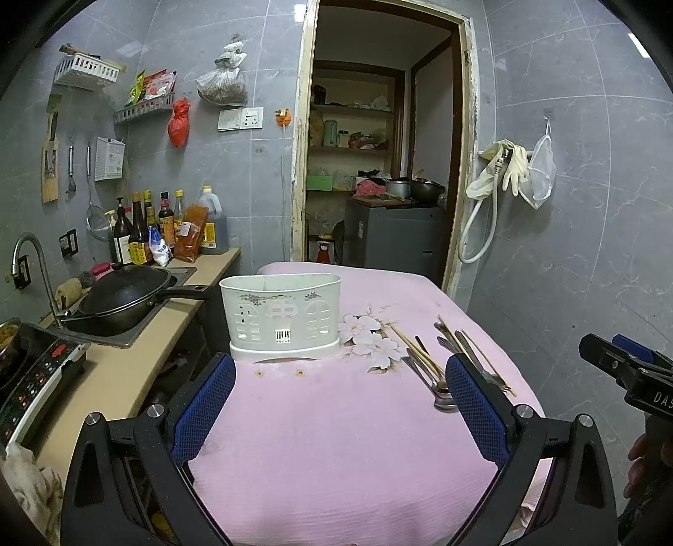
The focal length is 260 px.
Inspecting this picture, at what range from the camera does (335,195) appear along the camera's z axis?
86.55 inches

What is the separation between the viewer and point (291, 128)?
2.676 feet

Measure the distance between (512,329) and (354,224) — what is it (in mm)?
1104

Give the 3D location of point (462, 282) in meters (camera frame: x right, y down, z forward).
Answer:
(0.603, -0.003, 1.151)

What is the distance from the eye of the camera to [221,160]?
32.31 inches

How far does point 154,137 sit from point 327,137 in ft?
5.105

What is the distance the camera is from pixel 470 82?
0.772 m

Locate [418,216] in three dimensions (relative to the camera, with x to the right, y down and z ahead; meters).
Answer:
(0.460, -0.384, 1.397)

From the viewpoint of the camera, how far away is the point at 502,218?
35.83 inches

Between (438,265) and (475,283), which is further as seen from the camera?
(438,265)

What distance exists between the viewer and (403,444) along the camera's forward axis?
26.0 cm

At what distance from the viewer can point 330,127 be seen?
1.936 m

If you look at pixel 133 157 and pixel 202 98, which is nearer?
pixel 202 98

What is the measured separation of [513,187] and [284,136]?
847 mm

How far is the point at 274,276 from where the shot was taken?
16.76 inches

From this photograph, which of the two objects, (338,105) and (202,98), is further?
(338,105)

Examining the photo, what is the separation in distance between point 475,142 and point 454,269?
0.606 m

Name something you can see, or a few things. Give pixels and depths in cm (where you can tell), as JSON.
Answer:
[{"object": "black wok", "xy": [124, 294], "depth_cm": 47.7}, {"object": "pink cloth", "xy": [337, 441], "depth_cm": 26.5}, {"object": "white plastic utensil holder", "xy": [281, 321], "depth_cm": 37.4}, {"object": "induction cooker", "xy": [34, 374]}, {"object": "doorway", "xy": [379, 168], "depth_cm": 217.8}]
